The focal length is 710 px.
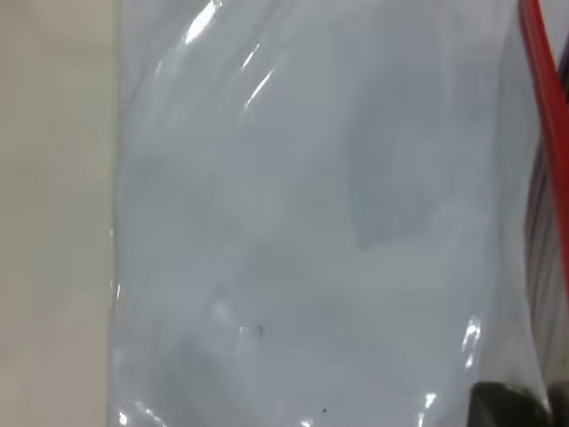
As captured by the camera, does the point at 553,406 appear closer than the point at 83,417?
Yes

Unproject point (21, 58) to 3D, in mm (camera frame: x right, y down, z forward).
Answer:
(-144, -85, 387)

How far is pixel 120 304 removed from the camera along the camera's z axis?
11.27 inches

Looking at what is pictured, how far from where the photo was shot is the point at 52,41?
0.373m

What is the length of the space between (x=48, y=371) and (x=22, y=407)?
20 mm

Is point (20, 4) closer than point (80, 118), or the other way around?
point (80, 118)

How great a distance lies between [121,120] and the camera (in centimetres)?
32.1

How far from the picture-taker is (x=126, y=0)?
0.347 m

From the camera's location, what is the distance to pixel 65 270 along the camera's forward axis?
31.1 cm

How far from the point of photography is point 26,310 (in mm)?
318

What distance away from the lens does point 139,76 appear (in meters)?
0.324

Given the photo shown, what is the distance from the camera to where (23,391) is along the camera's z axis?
0.301 meters

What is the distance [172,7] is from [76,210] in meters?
0.103

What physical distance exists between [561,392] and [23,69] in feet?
1.112

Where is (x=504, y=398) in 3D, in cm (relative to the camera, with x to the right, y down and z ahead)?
(3.6, 3.0, 11.7)

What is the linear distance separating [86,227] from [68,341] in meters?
0.051
